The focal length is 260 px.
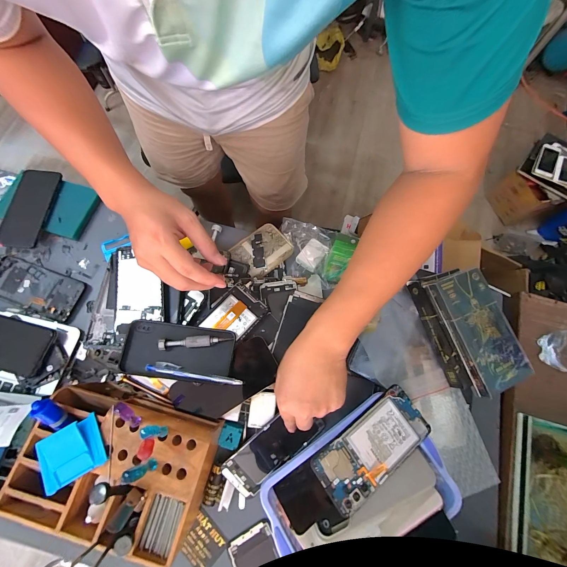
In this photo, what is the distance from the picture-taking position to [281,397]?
32.5cm

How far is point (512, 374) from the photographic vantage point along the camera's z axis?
0.38m

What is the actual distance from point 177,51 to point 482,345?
520mm

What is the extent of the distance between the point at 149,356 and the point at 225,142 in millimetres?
448

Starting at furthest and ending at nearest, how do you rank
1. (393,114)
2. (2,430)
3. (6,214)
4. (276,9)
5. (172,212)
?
(393,114), (6,214), (2,430), (172,212), (276,9)

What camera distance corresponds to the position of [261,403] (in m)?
0.46

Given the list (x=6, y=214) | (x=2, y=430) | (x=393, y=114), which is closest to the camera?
(x=2, y=430)

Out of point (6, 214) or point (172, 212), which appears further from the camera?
point (6, 214)

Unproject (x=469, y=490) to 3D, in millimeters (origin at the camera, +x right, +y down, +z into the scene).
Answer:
(271, 301, 376)

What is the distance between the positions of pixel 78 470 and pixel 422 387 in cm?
47.4

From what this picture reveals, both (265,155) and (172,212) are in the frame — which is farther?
(265,155)

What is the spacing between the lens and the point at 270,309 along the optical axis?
0.44 m

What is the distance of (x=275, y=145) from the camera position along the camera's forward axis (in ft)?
1.80

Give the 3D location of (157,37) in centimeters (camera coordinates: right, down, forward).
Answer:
(-11.0, -21.5, 22.6)

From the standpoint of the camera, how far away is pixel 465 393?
1.373 feet

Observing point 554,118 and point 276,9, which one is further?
point 554,118

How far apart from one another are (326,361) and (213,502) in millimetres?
271

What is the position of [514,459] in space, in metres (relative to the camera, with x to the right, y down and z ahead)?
(0.349, 0.265, 0.390)

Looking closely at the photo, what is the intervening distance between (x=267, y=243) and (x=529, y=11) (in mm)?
393

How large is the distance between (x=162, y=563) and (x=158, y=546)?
0.02m

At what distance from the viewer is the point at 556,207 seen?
124.3 cm

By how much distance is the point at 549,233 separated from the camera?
126.1 centimetres

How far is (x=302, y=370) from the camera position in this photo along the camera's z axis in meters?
0.32
